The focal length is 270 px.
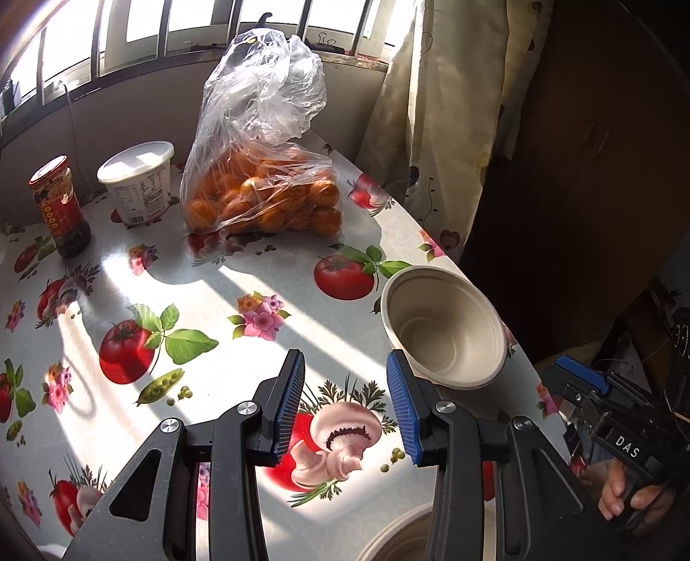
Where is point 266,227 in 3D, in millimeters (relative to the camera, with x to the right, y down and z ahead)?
(-92, -75, 305)

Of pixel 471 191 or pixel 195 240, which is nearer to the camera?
pixel 195 240

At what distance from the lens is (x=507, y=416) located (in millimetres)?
221

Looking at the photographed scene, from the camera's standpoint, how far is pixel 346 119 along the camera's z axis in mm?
556

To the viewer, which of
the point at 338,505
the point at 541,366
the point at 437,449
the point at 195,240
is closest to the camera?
the point at 437,449

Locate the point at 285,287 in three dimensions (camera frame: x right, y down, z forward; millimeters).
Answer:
(-60, -2, 272)

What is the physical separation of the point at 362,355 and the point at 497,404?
160 millimetres

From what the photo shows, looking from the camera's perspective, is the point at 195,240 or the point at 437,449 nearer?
the point at 437,449

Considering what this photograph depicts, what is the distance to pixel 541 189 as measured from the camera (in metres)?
0.635

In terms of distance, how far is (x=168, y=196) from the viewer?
12.24 inches

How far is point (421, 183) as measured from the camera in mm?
452

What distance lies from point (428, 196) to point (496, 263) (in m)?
0.563

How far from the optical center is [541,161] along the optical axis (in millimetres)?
601

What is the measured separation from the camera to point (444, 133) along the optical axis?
38.9 centimetres

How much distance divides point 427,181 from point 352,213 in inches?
7.32

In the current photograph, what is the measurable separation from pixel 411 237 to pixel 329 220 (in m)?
0.113

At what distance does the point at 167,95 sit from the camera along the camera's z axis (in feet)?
1.019
